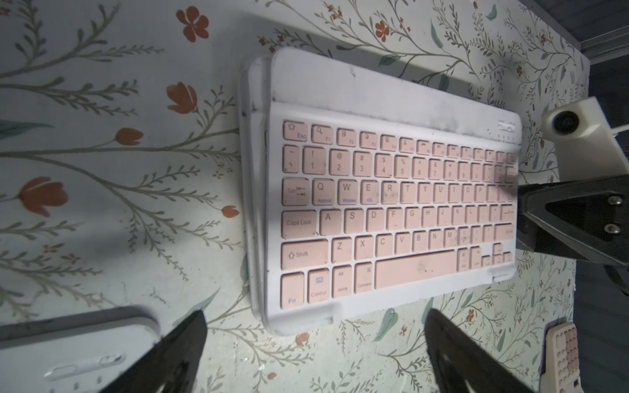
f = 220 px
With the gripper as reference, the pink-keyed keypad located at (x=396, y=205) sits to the right.
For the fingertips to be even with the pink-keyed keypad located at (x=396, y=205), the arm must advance 7 centimetres.
